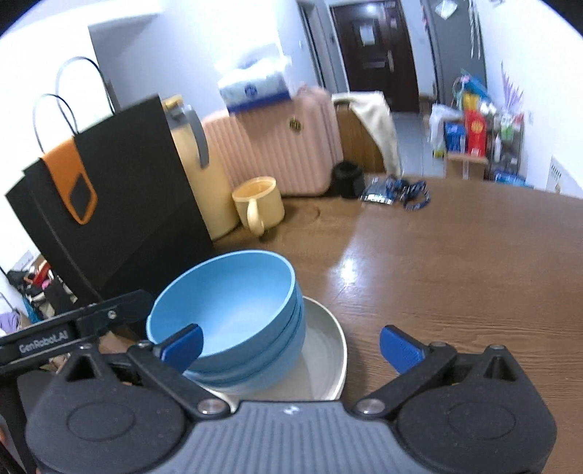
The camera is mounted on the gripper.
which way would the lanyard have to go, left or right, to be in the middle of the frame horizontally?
Left
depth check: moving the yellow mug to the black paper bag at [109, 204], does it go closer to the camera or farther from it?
Closer
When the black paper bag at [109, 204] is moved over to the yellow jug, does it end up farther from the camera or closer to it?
Farther
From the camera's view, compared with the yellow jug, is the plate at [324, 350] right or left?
Right
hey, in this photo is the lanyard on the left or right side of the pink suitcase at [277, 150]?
Right
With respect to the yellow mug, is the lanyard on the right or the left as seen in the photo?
Right
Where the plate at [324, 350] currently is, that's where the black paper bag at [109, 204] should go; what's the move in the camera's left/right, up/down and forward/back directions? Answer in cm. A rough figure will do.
29 centimeters right, 18 centimeters down and 2 centimeters back
